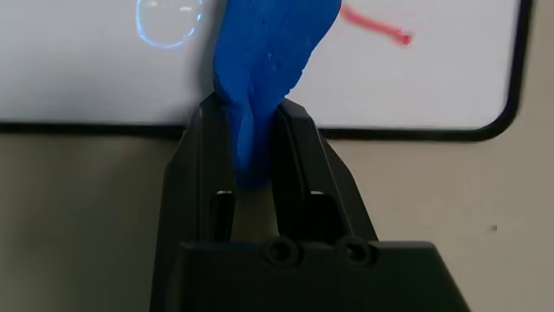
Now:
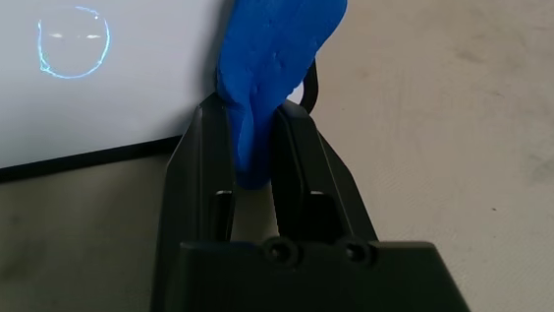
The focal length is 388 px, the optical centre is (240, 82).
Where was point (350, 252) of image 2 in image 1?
on the gripper
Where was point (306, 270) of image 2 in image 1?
on the gripper
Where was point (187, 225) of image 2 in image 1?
on the gripper
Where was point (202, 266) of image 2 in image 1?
on the gripper
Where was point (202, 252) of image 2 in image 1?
on the gripper
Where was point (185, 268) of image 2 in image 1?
on the gripper
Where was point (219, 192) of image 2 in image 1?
on the gripper
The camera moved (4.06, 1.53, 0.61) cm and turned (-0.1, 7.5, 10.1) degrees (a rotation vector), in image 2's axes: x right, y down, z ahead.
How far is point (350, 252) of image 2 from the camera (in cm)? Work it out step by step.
Match in image 1: it moves with the camera, so can't triangulate
Estimated depth ≈ 6.5 cm
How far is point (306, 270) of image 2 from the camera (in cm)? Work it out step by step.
Match in image 1: it moves with the camera, so can't triangulate
Estimated depth ≈ 6.0 cm
